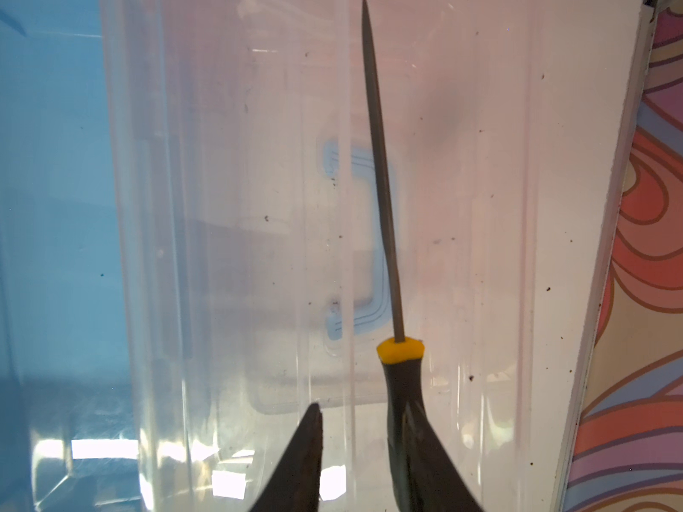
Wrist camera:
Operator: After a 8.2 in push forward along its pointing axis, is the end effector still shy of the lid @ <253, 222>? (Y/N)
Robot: N
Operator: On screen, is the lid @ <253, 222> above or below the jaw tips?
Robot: Above
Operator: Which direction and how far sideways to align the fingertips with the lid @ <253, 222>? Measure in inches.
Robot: Left: 2.9 in
